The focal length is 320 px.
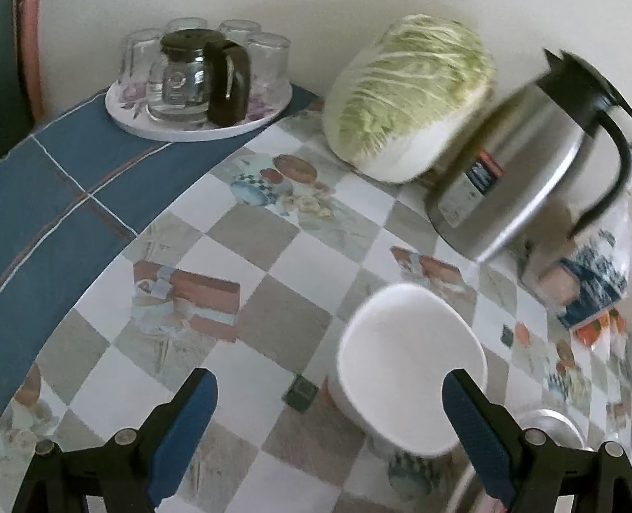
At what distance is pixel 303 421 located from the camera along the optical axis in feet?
0.660

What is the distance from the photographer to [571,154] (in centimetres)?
22.8

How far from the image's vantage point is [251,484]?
0.541ft

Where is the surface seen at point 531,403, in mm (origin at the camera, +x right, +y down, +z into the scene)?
(239, 157, 258)

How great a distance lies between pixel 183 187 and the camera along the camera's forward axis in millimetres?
288

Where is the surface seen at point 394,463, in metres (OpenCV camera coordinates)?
(0.060, 0.158, 0.197)

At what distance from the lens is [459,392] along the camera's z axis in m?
0.091

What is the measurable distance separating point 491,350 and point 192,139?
0.406 m

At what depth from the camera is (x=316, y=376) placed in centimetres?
22.4

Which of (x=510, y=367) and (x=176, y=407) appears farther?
(x=510, y=367)

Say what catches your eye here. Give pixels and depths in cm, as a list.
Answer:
- counter (308,305): 25.6 cm
- square bowl (410,371): 23.8 cm

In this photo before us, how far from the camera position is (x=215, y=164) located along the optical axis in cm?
31.7

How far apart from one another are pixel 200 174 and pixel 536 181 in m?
0.349

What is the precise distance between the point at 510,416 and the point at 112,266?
277 mm

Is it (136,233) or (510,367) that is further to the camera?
(510,367)

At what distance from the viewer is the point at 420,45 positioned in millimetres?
231

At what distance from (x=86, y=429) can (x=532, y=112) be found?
1.511ft

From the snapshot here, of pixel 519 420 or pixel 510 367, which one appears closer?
pixel 519 420
